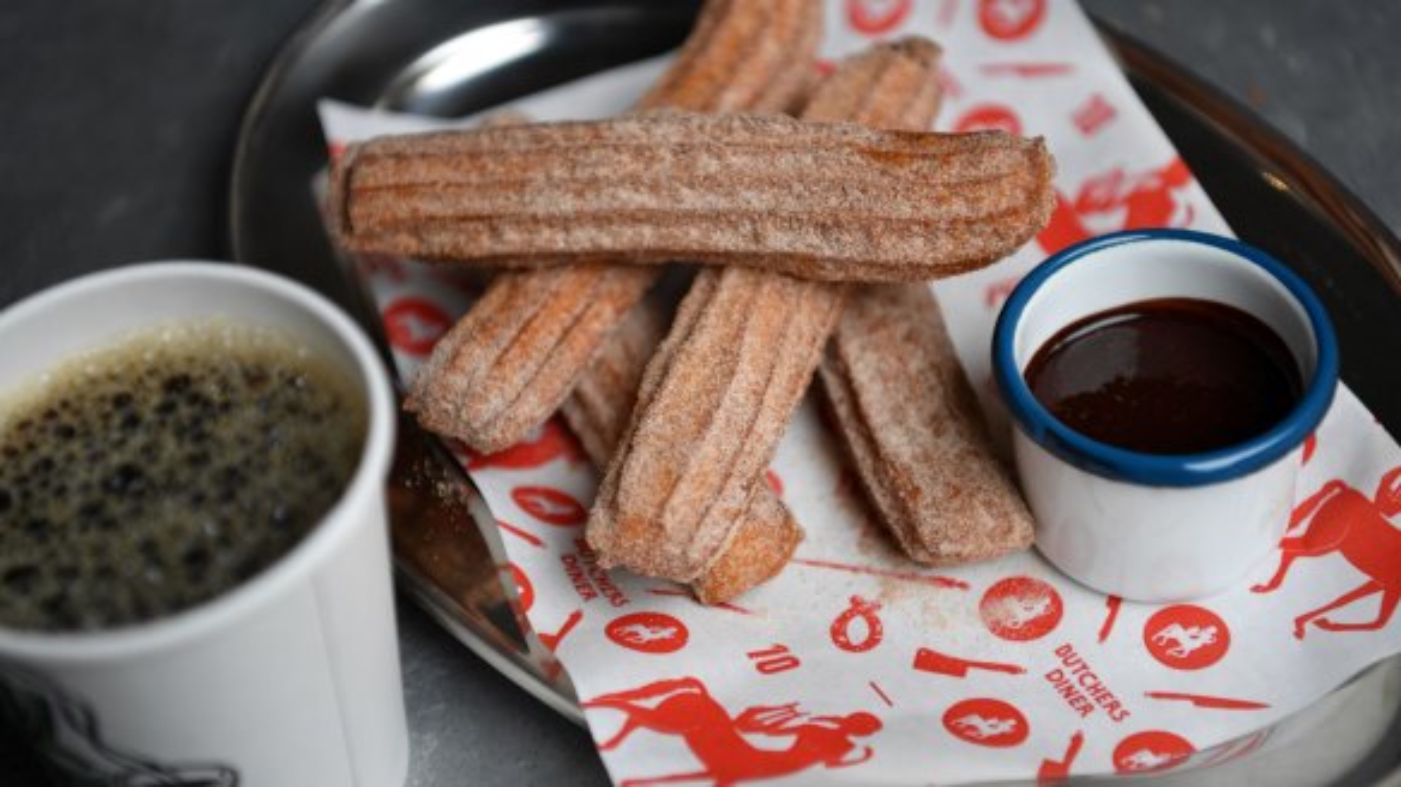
**For a two-finger grasp, how wide is the ridged churro seen at [699, 193]? Round it. Use a full sentence.**
A grasp on the ridged churro seen at [699, 193] requires a jaw opening of about 3 cm.

**In this image, is the blue rim of ramekin seen at [1164, 461] narrower than 10 cm? Reply YES or NO.**
YES

**For this image, determine the depth of the ridged churro seen at [699, 193]. Round it. Use a full sentence.**
In camera coordinates, the ridged churro seen at [699, 193] has a depth of 52 cm.

**What's the z-distance of the blue rim of ramekin seen at [1164, 461] from the camera? Round it. Use a full sentence.**
The camera sees the blue rim of ramekin seen at [1164, 461] at a depth of 48 cm.

**Give the true size of the ridged churro seen at [699, 193] along its longest axis. Round it. Use a full sentence.**
Physically, the ridged churro seen at [699, 193] is about 14 cm in length.

